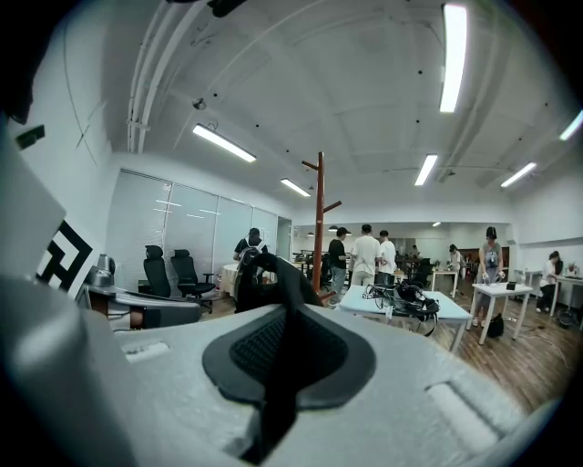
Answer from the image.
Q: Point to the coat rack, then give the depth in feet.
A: 318,223, 2 ft
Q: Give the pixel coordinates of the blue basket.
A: I can't see the blue basket here.
